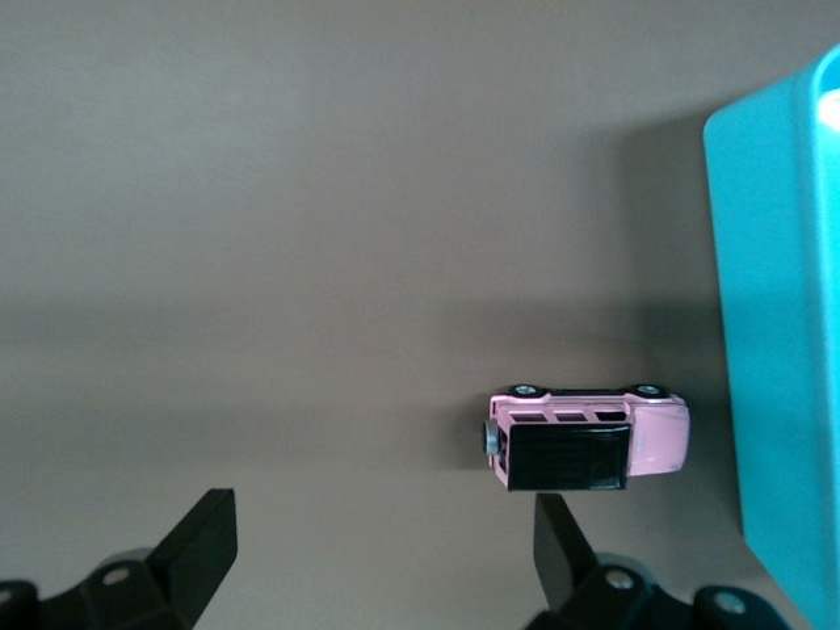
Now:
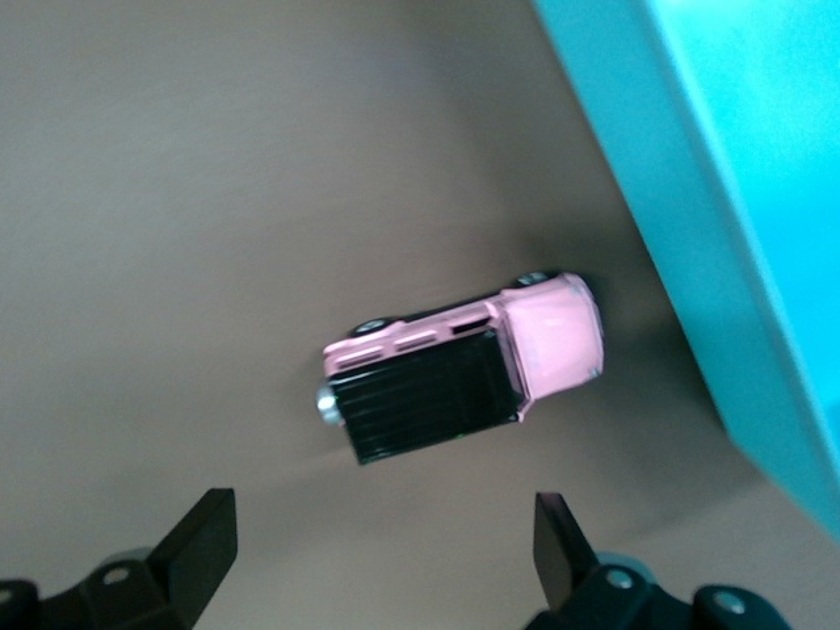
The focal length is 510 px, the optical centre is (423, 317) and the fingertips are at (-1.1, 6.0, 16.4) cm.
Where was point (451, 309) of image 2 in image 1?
[587, 395]
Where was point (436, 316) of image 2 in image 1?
[578, 398]
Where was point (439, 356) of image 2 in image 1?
[588, 433]
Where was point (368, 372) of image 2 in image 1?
[536, 429]
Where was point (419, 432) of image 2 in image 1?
[557, 480]
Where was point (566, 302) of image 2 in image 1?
[672, 416]
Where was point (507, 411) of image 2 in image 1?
[618, 482]
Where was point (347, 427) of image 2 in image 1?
[507, 462]
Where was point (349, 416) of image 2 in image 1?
[514, 456]
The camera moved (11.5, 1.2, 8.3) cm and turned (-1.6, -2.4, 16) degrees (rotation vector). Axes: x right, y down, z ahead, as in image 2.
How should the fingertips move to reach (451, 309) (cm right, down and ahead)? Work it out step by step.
Match in image 1: (587, 395)
Lens distortion: small
With the camera's turn undone = (587, 395) rotated by (1.6, 2.4, -16) degrees = (624, 330)
Disparity in x = 624 - 451 = 173 px
Pixels from centre = 624 - 423 = 201 px
Depth = (focal length * move right - pixels from centre * move ahead) / disparity = (510 * 11.5 - 201 * 8.3) / 173 = (5865 - 1668.3) / 173 = 4196.7 / 173 = 24.3 cm
Right of the camera = (x - centre x) * depth / focal length = (451 - 423) * 24.3 / 510 = 1.3 cm
Down from the camera = (y - centre y) * depth / focal length = (309 - 317) * 24.3 / 510 = -0.4 cm
Offset = (right, down, depth) - fingertips = (1.3, -0.4, 24.3) - (-1.1, 6.0, 16.4) = (2.4, -6.4, 7.9) cm
Is that point where the fingertips would close? no
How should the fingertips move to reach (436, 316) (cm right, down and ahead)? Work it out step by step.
Match in image 1: (578, 398)
Lens distortion: small
With the camera's turn undone = (578, 398) rotated by (1.6, 2.4, -16) degrees = (616, 335)
Disparity in x = 616 - 436 = 180 px
Pixels from centre = 616 - 423 = 193 px
Depth = (focal length * move right - pixels from centre * move ahead) / disparity = (510 * 11.5 - 193 * 8.3) / 180 = (5865 - 1601.9) / 180 = 4263.1 / 180 = 23.7 cm
Right of the camera = (x - centre x) * depth / focal length = (436 - 423) * 23.7 / 510 = 0.6 cm
Down from the camera = (y - centre y) * depth / focal length = (316 - 317) * 23.7 / 510 = 0.0 cm
Offset = (right, down, depth) - fingertips = (0.6, 0.0, 23.7) - (-1.1, 6.0, 16.4) = (1.7, -6.0, 7.3) cm
Is that point where the fingertips would close? no
